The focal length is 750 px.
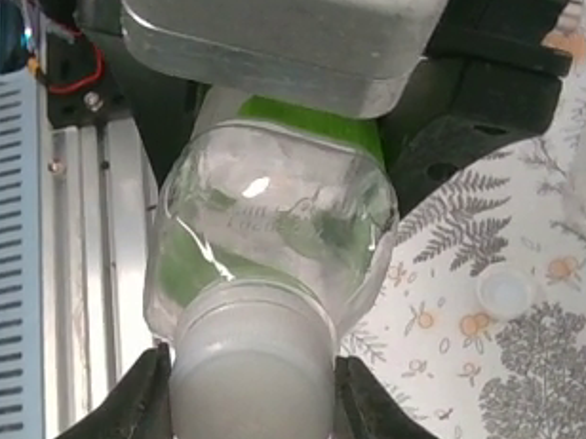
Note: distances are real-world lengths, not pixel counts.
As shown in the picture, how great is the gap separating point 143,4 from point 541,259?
1.210 ft

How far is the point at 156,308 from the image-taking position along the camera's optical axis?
17.4 centimetres

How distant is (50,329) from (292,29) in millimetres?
395

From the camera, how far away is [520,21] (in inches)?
4.08

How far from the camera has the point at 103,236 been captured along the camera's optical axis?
477 millimetres

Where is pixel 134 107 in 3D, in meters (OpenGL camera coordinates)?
(-0.040, 0.028, -0.191)

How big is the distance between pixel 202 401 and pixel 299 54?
0.210ft

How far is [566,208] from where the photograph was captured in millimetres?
437

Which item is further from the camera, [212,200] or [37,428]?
[37,428]

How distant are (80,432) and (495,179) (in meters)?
0.389

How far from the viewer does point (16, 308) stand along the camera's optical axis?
0.462 metres

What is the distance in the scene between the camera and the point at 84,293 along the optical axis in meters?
0.460

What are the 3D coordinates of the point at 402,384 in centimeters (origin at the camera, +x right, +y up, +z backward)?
(6.0, -9.1, -40.7)

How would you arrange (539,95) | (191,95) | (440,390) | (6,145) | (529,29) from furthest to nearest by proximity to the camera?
(6,145), (440,390), (191,95), (539,95), (529,29)

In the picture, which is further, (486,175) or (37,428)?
(486,175)

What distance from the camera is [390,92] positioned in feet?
0.354

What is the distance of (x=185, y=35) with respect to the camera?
102mm

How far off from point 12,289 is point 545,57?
397 mm

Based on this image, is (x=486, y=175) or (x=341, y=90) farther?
(x=486, y=175)

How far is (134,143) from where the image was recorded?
50.5 centimetres

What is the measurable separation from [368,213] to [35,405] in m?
0.330

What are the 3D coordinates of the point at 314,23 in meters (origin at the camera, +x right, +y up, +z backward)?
(0.003, 0.025, -0.097)

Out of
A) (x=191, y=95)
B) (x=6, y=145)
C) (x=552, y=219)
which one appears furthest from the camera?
(x=6, y=145)
